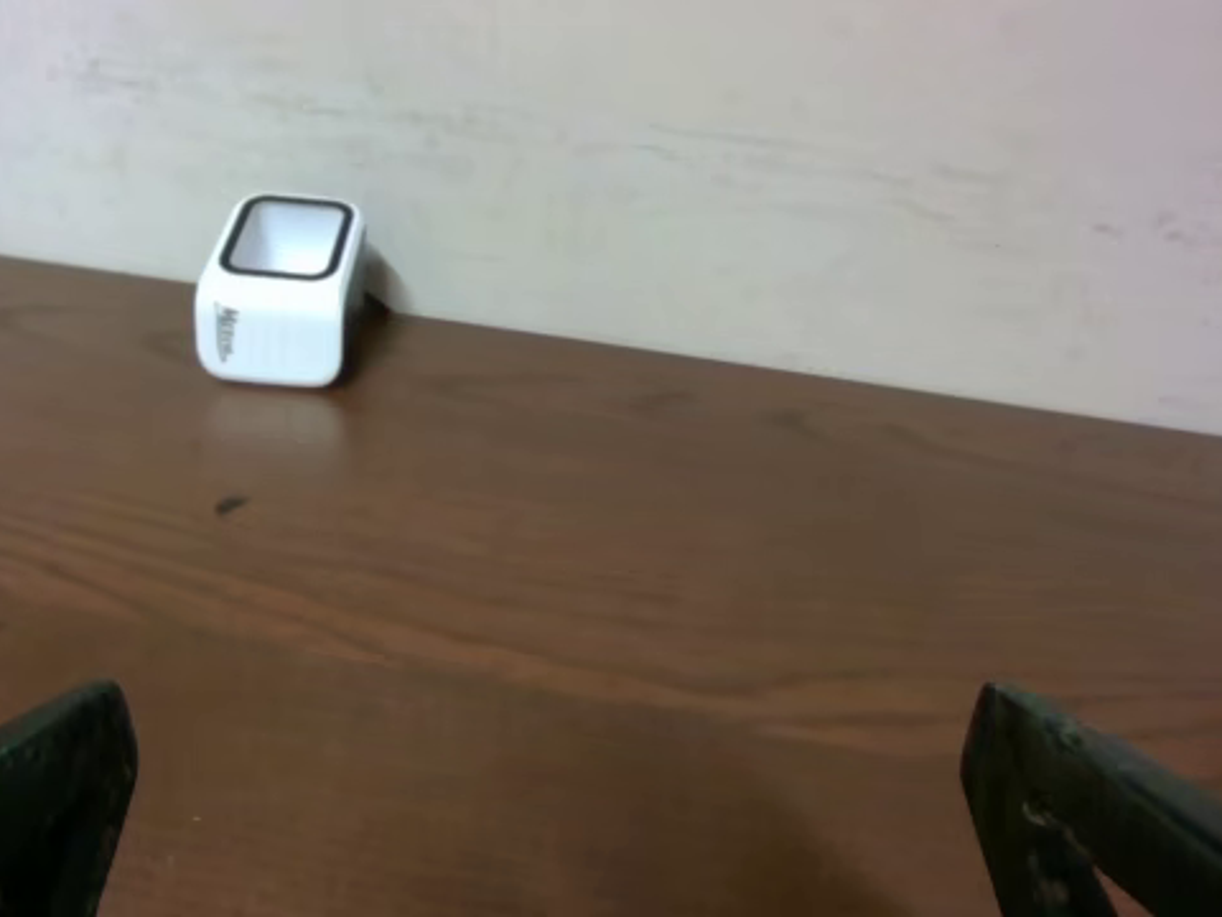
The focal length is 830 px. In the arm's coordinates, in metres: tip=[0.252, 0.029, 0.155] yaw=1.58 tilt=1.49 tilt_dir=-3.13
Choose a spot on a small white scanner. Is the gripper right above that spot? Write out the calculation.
Small white scanner: at (278, 289)
Spot straight below the gripper: below the picture
Error right in the picture ~ -0.152 m
Error up in the picture ~ 0.401 m
Picture right, in the arm's axes = (cos(yaw), sin(yaw)) = (cos(1.58), sin(1.58)) = (-0.009, 1.000)
Picture up, in the arm's axes = (-sin(yaw), cos(yaw)) = (-1.000, -0.009)
Move = error right * picture right + error up * picture up = -0.152 * (-0.009, 1.000) + 0.401 * (-1.000, -0.009) = (-0.400, -0.156) m
Target = tip + move = (0.252, 0.029) + (-0.400, -0.156) = (-0.148, -0.127) m
Distance to move = sqrt((-0.400)**2 + (-0.156)**2) = 0.429 m
Lined up (within 0.02 m)? 0.429 >= 0.02, so no
